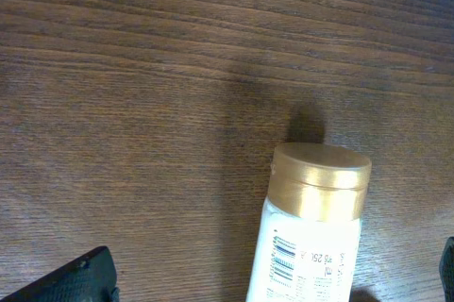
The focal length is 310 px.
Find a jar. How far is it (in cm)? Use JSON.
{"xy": [304, 262], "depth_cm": 14.2}
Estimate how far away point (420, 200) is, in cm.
20.6
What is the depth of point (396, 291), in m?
0.223
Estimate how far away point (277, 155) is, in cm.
14.5
